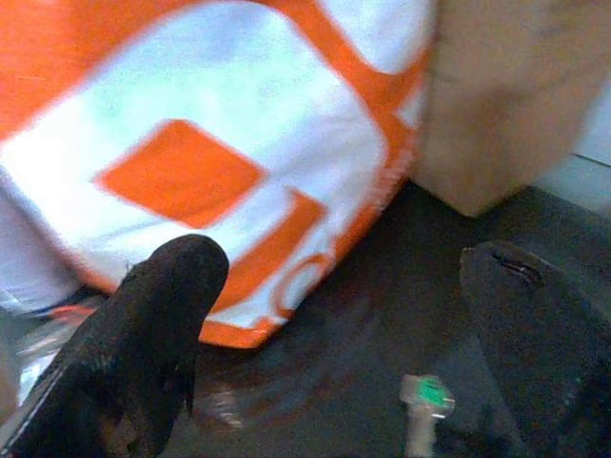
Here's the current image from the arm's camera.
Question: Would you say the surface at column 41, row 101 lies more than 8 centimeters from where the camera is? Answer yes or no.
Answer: Yes.

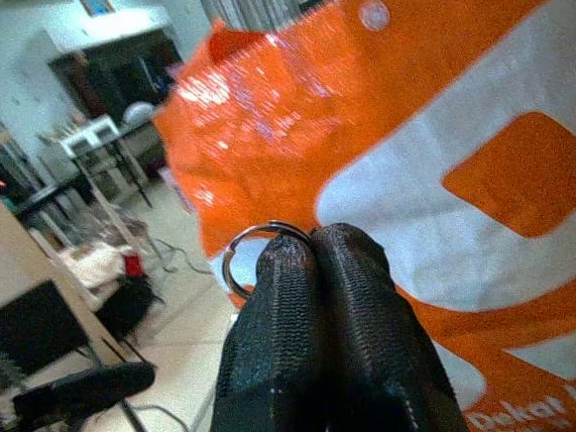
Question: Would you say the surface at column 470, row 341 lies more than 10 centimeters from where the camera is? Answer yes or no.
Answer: Yes.

